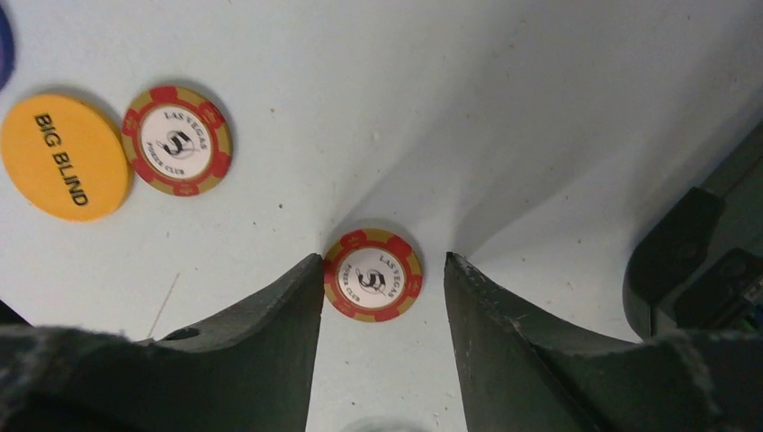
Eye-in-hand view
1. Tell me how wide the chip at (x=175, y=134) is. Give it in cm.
4.1 centimetres.
